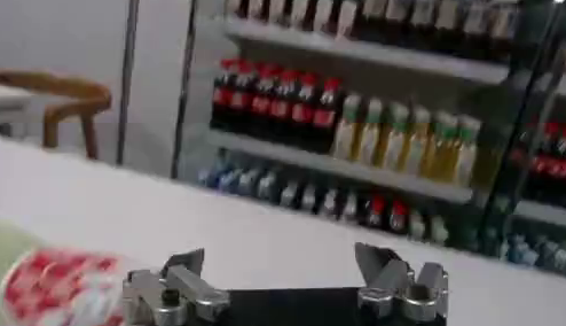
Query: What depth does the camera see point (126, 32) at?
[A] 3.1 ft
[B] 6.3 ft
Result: B
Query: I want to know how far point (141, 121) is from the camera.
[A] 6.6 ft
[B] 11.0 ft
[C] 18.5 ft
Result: A
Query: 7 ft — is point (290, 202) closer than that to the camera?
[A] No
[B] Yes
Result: B
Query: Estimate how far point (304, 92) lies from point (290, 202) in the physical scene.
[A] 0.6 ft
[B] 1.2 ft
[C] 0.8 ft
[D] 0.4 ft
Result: B
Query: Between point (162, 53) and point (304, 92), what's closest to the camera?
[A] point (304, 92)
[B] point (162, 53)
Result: A
